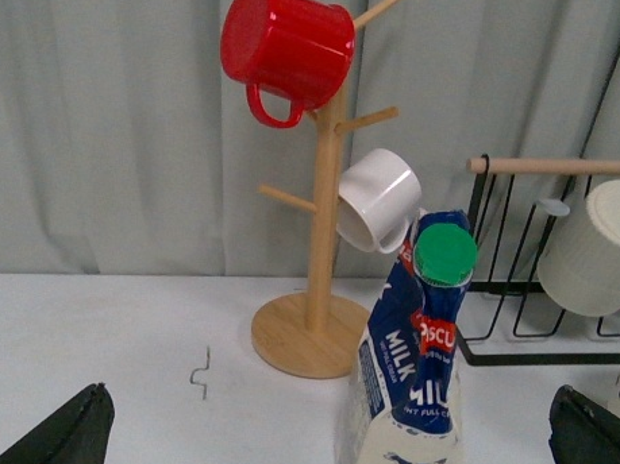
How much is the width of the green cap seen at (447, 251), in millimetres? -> 29 mm
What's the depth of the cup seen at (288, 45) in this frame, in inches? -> 13.7 in
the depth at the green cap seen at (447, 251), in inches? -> 10.6 in
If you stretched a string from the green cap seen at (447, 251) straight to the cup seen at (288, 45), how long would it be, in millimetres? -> 176 mm
